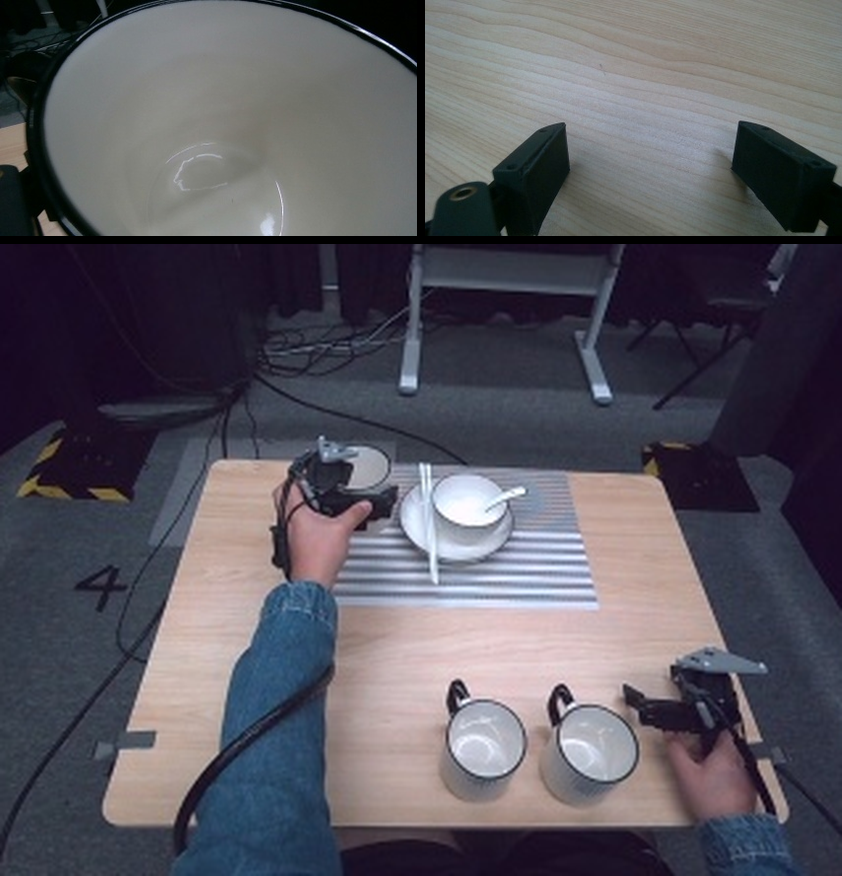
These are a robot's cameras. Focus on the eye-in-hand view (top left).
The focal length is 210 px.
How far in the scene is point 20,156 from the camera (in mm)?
222

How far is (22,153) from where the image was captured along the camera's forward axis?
0.733 feet

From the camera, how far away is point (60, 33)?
5.756ft

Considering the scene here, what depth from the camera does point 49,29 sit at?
5.811 ft
